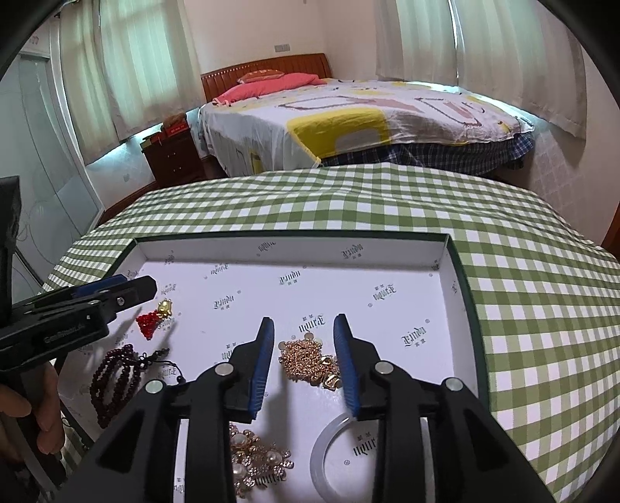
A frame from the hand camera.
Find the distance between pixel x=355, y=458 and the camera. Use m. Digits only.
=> 0.10
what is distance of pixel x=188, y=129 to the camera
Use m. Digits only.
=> 1.59
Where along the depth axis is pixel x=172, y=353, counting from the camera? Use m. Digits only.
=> 0.16
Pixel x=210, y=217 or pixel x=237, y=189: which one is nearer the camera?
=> pixel x=210, y=217
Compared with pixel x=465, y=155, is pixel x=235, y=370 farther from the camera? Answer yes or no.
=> no
